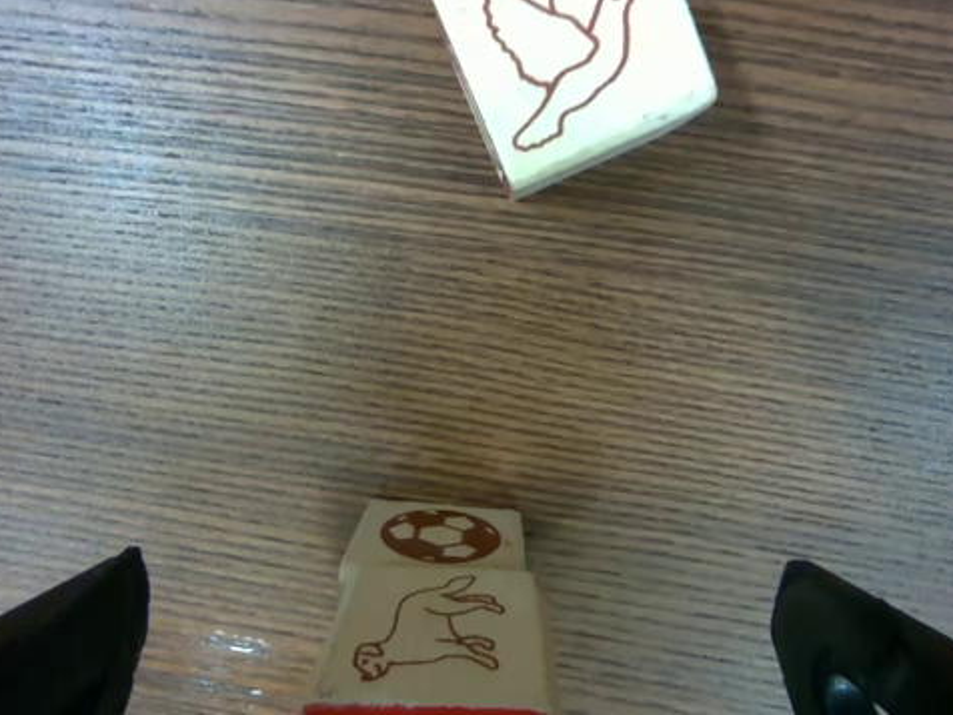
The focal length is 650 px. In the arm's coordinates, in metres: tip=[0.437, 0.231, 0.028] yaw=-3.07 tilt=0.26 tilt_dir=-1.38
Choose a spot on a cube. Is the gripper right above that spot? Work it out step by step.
Cube: at (583, 71)
Where the gripper would land: (459, 591)
Offset right in the picture: about 0.016 m
Offset up in the picture: about 0.073 m
Picture right, in the arm's axes = (cos(yaw), sin(yaw)) = (cos(-3.07), sin(-3.07)) = (-0.997, -0.072)
Picture up, in the arm's axes = (-sin(yaw), cos(yaw)) = (0.072, -0.997)
Move = offset right * picture right + offset up * picture up = 0.016 * (-0.997, -0.072) + 0.073 * (0.072, -0.997) = (-0.011, -0.074) m
Goal = tip + move = (0.437, 0.231) + (-0.011, -0.074) = (0.426, 0.157) m
Distance to move = sqrt((-0.011)^2 + (-0.074)^2) = 0.075 m
Lined up (within 0.02 m)? 0.075 >= 0.02, so no
